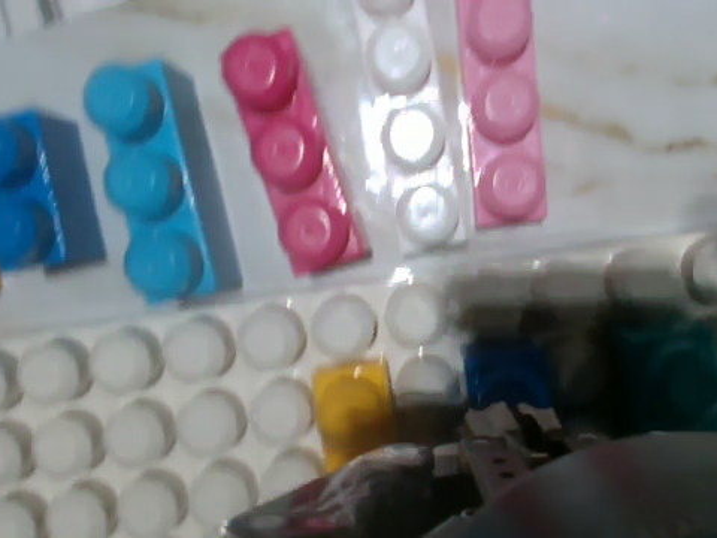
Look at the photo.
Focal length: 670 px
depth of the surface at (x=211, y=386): 0.305 m
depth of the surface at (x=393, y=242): 0.317 m
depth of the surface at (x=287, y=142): 0.263 m
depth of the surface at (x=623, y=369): 0.267 m
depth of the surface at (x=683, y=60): 0.299 m
